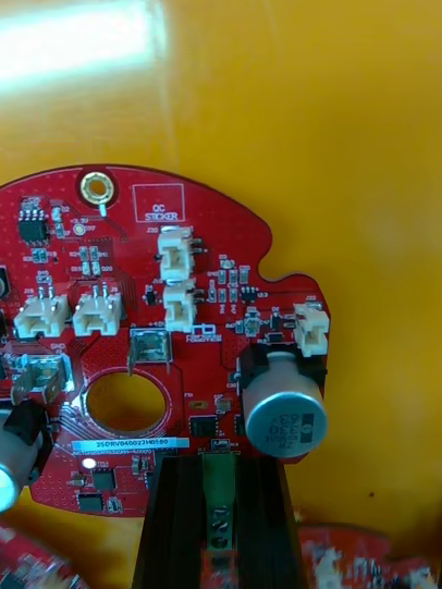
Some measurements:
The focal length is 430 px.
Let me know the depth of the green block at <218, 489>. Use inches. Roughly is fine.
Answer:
4 in
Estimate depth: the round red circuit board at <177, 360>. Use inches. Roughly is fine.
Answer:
4 in
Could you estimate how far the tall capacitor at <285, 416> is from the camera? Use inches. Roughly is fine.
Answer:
3 in
